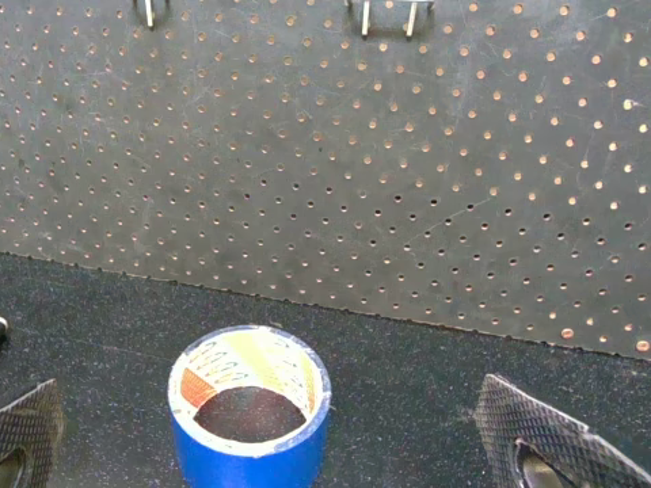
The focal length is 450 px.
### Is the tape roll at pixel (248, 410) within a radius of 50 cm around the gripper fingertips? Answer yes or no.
Yes.

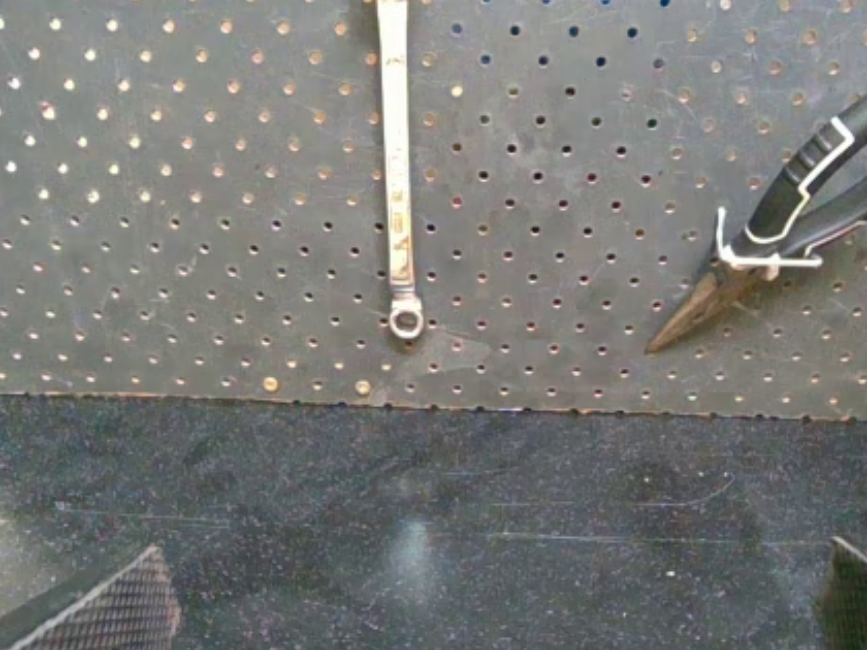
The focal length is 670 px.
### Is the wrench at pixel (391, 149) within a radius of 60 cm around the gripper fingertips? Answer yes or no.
Yes.

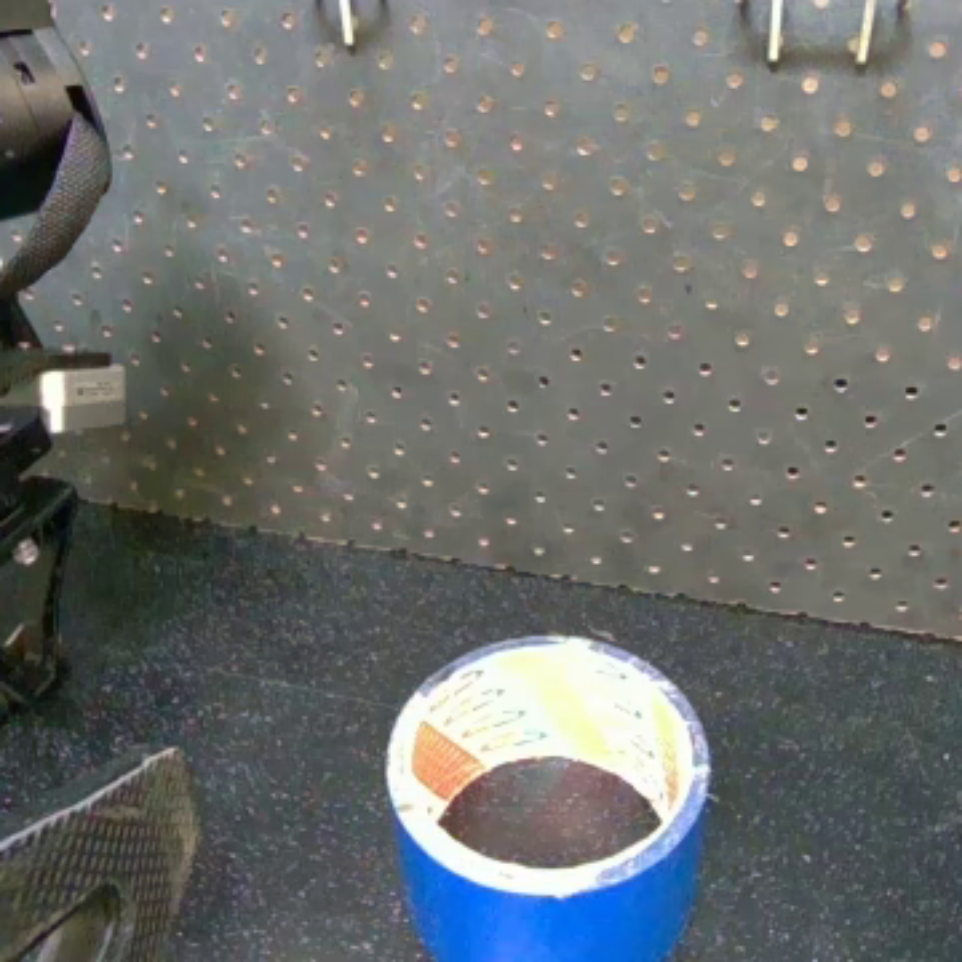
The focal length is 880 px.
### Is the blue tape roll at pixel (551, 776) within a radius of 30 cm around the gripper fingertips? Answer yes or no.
Yes.

